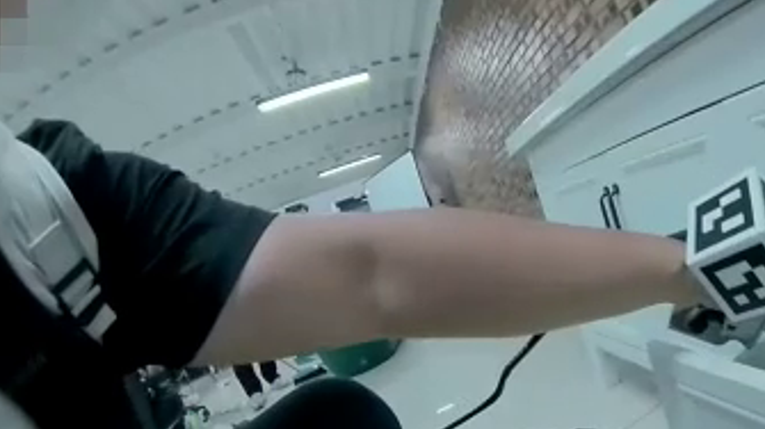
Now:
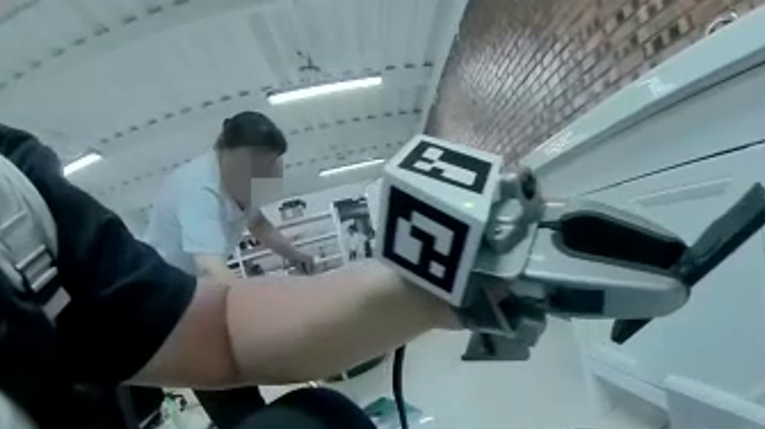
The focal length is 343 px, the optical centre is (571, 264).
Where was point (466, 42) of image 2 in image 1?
[449, 29]
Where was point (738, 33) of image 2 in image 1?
out of view
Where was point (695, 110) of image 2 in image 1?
[668, 69]
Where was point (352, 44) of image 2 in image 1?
[335, 43]
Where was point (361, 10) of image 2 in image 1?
[341, 8]
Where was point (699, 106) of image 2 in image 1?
[672, 63]
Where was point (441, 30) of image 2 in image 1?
[423, 20]
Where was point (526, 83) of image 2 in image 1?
[511, 63]
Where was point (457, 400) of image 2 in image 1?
[469, 385]
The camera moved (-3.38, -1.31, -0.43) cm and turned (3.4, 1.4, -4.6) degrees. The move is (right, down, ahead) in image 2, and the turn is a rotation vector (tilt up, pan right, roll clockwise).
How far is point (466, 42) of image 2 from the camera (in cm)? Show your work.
In image 1: (449, 29)
Lens distortion: too large to triangulate
Depth by eye ≈ 249.8 cm
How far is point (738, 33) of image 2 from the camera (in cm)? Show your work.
In image 1: out of view, so can't triangulate
Depth by eye ≈ 33.1 cm
